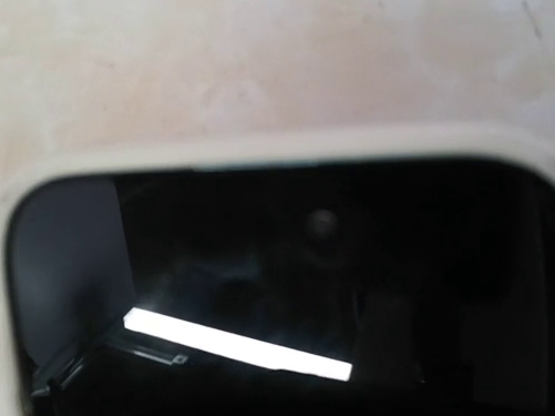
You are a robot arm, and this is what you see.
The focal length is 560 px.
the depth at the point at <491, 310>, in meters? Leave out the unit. 0.107
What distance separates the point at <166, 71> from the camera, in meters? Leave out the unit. 0.145
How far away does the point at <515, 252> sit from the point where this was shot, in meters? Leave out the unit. 0.112
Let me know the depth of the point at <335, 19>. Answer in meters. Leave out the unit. 0.145
